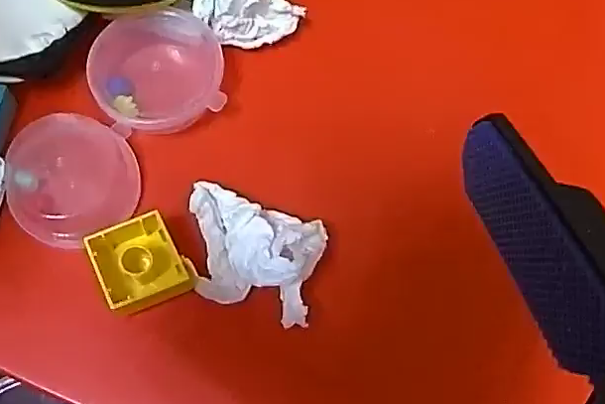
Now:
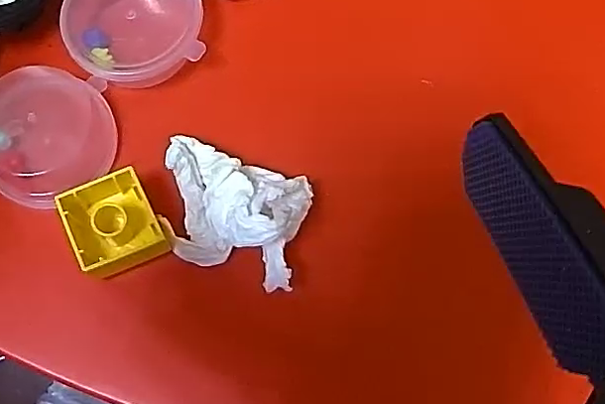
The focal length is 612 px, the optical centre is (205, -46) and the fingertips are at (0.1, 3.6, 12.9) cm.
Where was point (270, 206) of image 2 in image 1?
[289, 249]
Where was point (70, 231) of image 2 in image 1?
[99, 271]
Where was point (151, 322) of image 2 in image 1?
[172, 355]
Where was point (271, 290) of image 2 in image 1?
[288, 326]
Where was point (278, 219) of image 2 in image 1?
[297, 262]
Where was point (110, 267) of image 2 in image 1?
[135, 305]
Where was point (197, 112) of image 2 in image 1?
[218, 159]
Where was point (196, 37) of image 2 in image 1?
[218, 87]
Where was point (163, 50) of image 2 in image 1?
[186, 100]
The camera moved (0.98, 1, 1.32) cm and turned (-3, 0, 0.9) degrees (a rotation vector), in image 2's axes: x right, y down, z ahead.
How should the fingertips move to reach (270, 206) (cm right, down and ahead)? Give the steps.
Match in image 1: (289, 249)
Lens distortion: too large to triangulate
Depth by eye ≈ 19.1 cm
Right of the camera ≈ 2.2 cm
Down from the camera ≈ 8.4 cm
Offset = (right, down, depth) - fingertips = (2.2, 8.4, 19.1) - (0.1, 3.6, 12.9) = (2.1, 4.8, 6.2) cm
Would the fingertips close on that exact spot? no
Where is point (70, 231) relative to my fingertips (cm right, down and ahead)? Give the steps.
Match in image 1: (99, 271)
Lens distortion: noticeable, but triangulation still works here
Without the rotation = (99, 271) rotated by (3, 0, -0.9) degrees = (106, 233)
Disparity in x = 106 - 70 = 36 px
Pixels from centre = 106 - 205 = -99 px
Depth = (focal length · move right - pixels from centre · move ahead) / disparity = (612 · 0.98 - (-99) · 1.32) / 36 = (599.76 - (-130.68)) / 36 = 730.44 / 36 = 20.3 cm
Right of the camera ≈ -4.9 cm
Down from the camera ≈ 10.1 cm
Offset = (right, down, depth) - fingertips = (-4.9, 10.1, 20.3) - (0.1, 3.6, 12.9) = (-5.0, 6.5, 7.4) cm
Would the fingertips close on that exact spot? no
